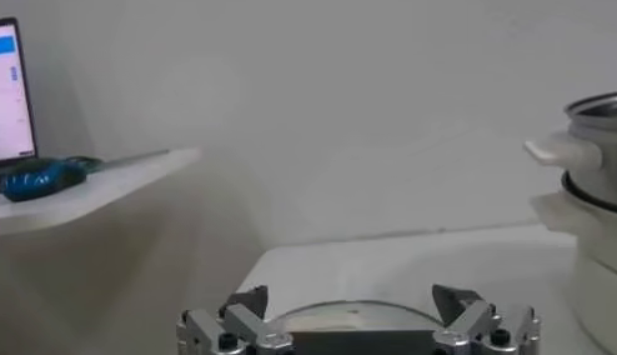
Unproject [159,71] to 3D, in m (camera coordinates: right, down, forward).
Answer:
(-0.265, -0.187, 0.752)

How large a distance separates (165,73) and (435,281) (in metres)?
0.573

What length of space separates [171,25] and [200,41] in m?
0.057

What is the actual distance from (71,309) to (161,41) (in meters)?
0.616

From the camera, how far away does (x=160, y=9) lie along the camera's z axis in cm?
72.6

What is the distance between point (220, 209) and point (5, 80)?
413 mm

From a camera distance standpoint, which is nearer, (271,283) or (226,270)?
(271,283)

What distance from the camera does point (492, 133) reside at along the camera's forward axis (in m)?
0.656

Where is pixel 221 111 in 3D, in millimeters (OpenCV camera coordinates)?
(-153, -115, 743)

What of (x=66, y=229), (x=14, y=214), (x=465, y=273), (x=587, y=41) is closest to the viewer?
(x=14, y=214)

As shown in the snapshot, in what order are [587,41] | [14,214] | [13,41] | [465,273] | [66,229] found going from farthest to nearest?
[66,229]
[13,41]
[587,41]
[465,273]
[14,214]

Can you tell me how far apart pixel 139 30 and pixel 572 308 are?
77.5 cm

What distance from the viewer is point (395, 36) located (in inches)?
25.83

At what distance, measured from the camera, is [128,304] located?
0.880 meters

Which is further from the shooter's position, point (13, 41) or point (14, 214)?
point (13, 41)

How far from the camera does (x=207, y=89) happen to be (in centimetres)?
74.0

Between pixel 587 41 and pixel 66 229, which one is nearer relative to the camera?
pixel 587 41

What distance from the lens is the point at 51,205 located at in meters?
0.385

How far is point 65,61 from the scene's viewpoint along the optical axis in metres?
0.785

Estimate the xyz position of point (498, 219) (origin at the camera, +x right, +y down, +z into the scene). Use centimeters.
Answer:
(32.6, 7.1, 68.2)

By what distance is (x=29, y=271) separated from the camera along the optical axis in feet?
3.003

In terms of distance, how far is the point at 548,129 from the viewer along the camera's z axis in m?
0.636

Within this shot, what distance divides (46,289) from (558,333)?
3.228 feet
